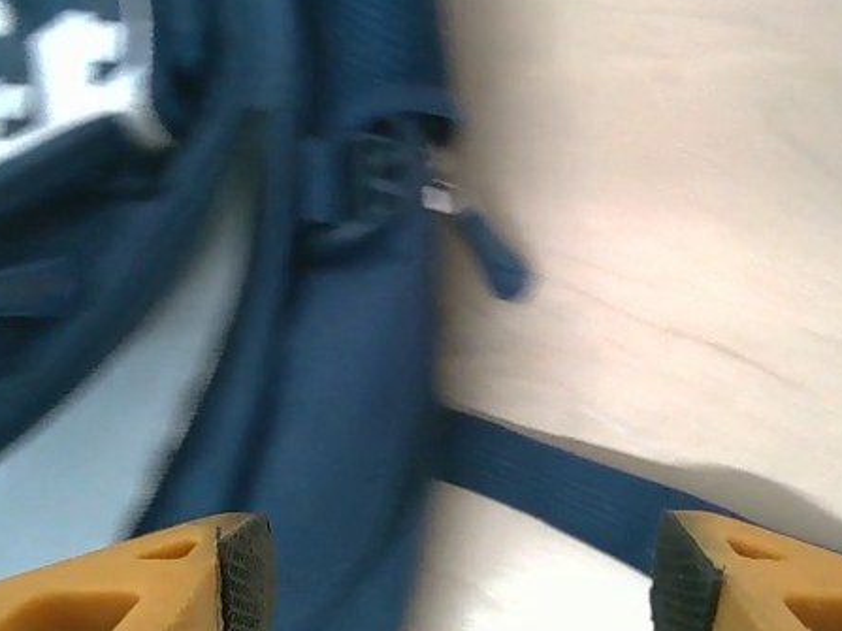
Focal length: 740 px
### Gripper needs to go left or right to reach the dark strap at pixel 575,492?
Hmm, right.

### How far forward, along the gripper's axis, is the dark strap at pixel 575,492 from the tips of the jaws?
9.7 cm or so.

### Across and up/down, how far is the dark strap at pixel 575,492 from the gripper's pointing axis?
You'd move 3.1 cm right and 7.6 cm down.

